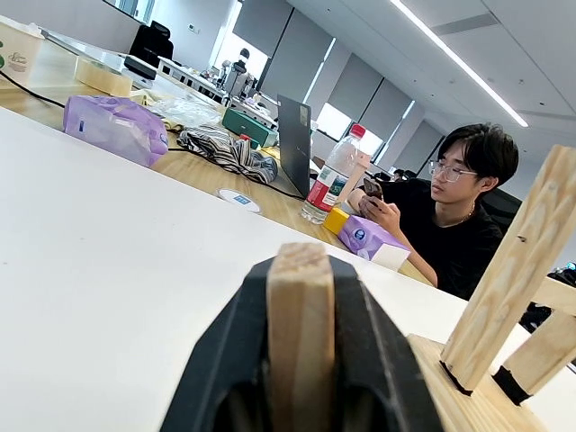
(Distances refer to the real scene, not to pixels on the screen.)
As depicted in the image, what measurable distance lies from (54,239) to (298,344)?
0.231 m

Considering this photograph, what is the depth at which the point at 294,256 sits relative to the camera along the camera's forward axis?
7.3cm

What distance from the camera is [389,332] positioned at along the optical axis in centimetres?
6.2

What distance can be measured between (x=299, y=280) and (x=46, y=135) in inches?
16.18

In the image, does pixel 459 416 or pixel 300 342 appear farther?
pixel 459 416

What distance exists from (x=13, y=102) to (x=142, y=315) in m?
0.434

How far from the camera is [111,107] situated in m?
0.380

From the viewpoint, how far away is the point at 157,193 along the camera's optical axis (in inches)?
13.32

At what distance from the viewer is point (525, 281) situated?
0.711ft

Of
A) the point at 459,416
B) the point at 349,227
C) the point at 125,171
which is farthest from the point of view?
the point at 349,227

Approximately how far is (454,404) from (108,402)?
0.262m

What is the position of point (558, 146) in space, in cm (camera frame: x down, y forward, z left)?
(-7.2, 21.2, -20.6)

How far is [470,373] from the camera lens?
0.245 metres

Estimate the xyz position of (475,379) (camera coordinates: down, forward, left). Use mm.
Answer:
(127, 243, -159)

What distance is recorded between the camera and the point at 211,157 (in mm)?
648

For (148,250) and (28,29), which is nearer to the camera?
(148,250)

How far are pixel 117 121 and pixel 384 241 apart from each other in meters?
0.493

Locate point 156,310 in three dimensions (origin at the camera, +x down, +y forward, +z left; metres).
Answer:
(0.053, 0.197, 0.102)

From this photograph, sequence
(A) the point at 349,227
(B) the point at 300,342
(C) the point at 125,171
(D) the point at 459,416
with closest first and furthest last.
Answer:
(B) the point at 300,342, (D) the point at 459,416, (C) the point at 125,171, (A) the point at 349,227

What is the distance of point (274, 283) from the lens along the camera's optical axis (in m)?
0.061

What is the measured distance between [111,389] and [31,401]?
0.032m

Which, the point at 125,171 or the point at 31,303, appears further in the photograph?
the point at 125,171

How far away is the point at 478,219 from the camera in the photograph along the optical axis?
886mm
